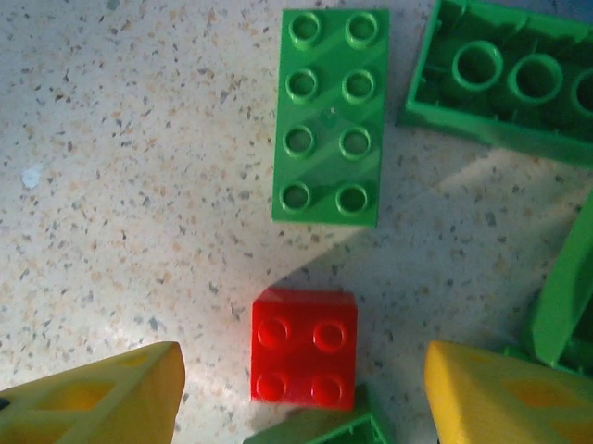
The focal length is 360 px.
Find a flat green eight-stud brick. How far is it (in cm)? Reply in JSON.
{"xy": [329, 116], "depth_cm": 10.5}
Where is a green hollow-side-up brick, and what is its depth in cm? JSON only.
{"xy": [505, 79], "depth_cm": 10.1}
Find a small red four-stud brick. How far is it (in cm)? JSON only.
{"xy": [304, 338], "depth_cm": 10.5}
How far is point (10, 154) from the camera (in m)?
0.137
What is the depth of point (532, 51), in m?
0.102
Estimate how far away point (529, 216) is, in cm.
11.9
